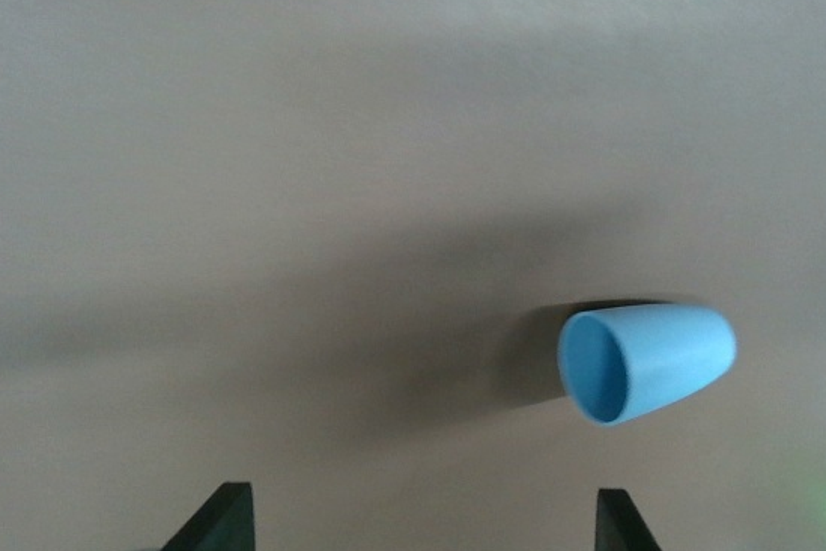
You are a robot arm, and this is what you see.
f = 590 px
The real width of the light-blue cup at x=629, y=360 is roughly 2.7 inches.
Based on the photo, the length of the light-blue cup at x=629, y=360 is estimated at 5.1 inches.
